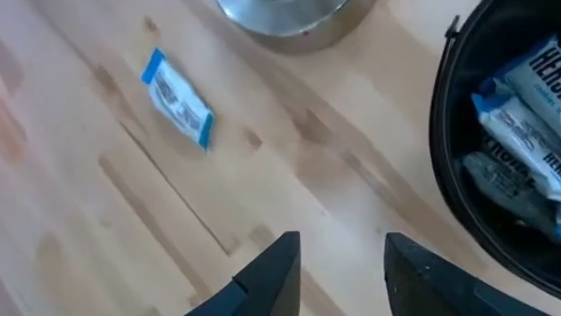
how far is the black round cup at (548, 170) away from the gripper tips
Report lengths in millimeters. 128 millimeters
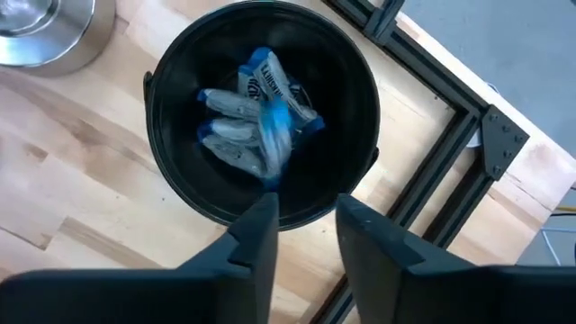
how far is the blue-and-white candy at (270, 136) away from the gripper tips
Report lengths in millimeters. 143 millimeters
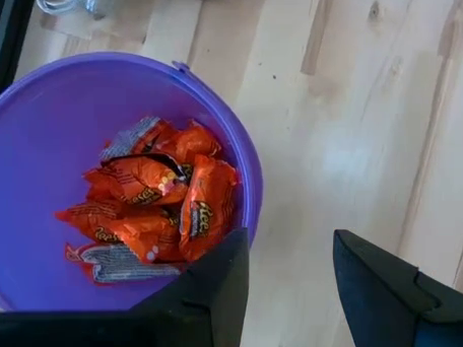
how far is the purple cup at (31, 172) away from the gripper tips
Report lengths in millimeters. 170 millimeters
